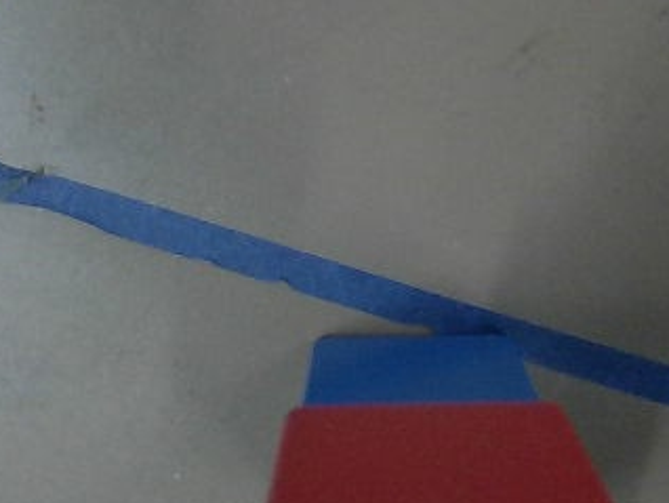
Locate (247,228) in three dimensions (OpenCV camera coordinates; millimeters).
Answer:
(-21, -6, 234)

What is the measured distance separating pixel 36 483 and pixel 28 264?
58 millimetres

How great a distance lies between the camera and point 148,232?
0.23 meters

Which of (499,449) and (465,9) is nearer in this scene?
(499,449)

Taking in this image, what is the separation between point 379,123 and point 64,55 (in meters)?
0.07

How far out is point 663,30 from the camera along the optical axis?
219 mm

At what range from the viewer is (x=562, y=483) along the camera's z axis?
149 millimetres

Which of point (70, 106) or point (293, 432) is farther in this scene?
point (70, 106)

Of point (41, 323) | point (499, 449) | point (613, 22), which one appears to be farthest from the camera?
point (41, 323)

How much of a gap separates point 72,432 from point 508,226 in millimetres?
120

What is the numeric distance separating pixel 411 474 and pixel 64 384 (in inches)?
4.79

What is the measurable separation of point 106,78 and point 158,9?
0.067 ft

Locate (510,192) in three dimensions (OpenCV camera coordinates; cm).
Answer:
(4.1, -1.4, 22.9)

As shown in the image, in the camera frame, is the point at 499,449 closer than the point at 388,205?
Yes

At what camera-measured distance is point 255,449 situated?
248 mm

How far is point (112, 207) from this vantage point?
0.766ft

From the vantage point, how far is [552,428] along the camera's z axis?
0.17m

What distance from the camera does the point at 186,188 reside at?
232 mm

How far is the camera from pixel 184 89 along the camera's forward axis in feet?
0.74

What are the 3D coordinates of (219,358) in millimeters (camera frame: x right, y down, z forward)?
(-28, 26, 242)

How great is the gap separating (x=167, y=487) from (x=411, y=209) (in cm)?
9.4

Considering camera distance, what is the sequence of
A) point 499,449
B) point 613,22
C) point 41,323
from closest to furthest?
1. point 499,449
2. point 613,22
3. point 41,323

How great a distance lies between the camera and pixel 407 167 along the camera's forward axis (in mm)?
229
